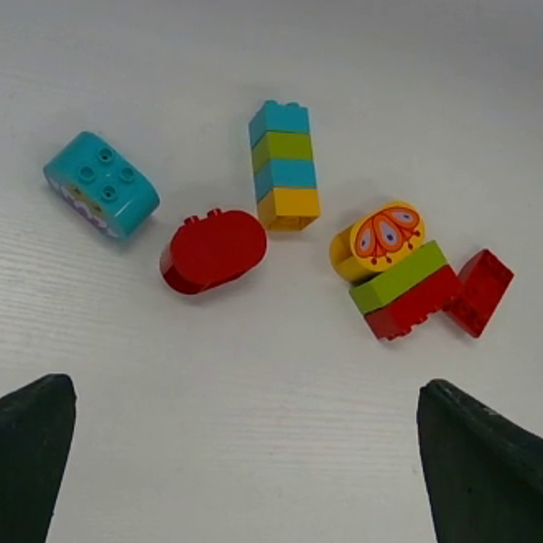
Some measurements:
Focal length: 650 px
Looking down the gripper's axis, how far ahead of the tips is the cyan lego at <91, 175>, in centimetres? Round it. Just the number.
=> 21
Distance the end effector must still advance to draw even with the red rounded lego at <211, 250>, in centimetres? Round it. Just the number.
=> 19
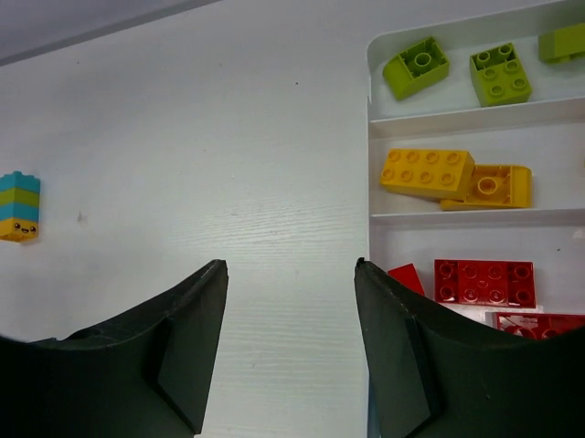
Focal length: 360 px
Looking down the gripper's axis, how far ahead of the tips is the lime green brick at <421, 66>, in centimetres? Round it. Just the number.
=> 21
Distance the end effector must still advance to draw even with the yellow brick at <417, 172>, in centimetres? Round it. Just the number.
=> 12
